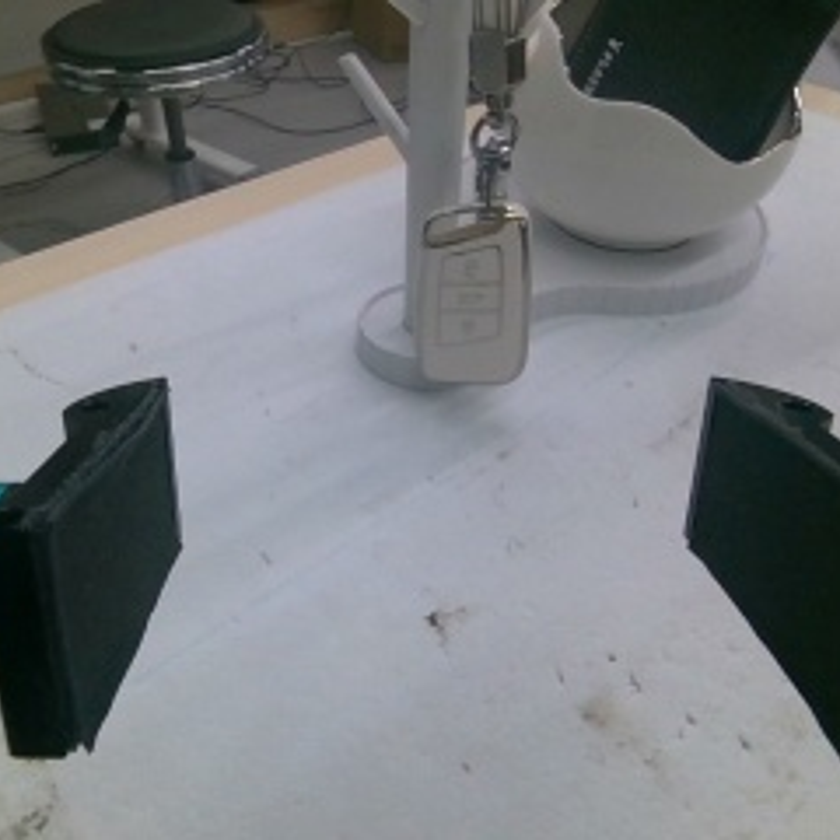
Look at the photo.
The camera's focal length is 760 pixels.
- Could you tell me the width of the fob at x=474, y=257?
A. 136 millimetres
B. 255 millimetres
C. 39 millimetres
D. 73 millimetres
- C
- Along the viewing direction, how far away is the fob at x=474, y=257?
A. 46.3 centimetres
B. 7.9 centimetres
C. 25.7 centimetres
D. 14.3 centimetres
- C
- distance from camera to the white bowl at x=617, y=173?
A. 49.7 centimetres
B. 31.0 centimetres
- B
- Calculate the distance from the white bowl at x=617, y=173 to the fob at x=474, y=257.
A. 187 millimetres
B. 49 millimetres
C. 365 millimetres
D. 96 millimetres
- D
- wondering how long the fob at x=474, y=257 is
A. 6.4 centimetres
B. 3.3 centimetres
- A
